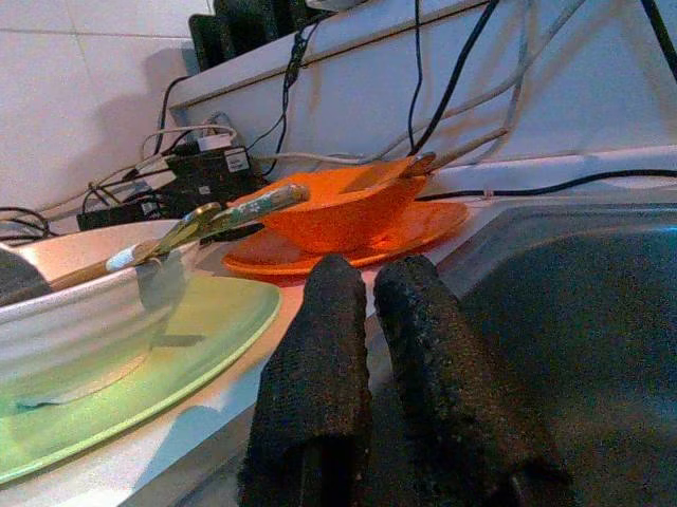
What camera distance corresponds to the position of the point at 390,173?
43.3 centimetres

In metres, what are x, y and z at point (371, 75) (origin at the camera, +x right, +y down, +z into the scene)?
(0.042, -0.207, 0.511)

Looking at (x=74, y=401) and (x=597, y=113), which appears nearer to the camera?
(x=74, y=401)

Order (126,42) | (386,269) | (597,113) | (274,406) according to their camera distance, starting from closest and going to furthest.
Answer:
(274,406) → (386,269) → (597,113) → (126,42)

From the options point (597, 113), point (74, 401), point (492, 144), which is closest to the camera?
point (74, 401)

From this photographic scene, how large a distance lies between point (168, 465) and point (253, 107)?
592mm

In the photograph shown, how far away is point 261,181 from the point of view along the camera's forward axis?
2.169ft

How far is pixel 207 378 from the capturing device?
197 millimetres

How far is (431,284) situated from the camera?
85 mm

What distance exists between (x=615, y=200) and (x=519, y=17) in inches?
7.39

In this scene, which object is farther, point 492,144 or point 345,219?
point 492,144

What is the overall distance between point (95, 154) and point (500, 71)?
624 mm

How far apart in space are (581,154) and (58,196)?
2.350 feet

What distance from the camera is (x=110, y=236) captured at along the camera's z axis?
285mm

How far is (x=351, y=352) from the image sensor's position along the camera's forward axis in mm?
67

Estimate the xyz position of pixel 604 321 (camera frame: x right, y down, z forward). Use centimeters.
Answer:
(20.4, 5.6, 32.4)

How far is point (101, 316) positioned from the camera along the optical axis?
0.182 meters

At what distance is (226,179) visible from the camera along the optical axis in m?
0.630

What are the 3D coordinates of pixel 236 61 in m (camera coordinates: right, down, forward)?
(-0.148, -0.276, 0.632)

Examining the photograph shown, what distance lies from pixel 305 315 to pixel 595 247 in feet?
1.038

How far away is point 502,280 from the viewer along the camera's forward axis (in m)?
0.301

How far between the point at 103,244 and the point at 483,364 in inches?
11.18
